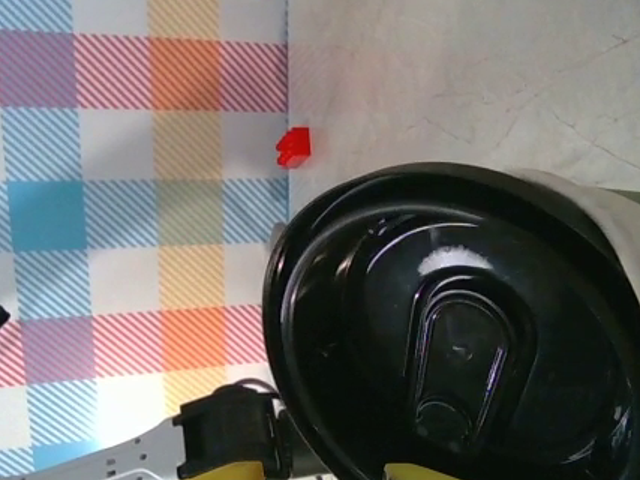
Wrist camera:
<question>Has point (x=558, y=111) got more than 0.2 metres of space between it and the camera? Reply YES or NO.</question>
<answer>YES</answer>
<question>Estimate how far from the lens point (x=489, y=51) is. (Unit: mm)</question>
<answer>About 317 millimetres.</answer>
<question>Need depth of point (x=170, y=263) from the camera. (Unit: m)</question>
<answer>Looks like 0.783 metres.</answer>
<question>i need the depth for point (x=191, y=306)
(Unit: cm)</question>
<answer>Maybe 80.0 centimetres.</answer>
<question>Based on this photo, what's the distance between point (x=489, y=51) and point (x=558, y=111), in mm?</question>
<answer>They're about 68 millimetres apart.</answer>
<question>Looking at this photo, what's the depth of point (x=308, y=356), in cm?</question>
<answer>The camera is 14.9 centimetres from point (x=308, y=356).</answer>
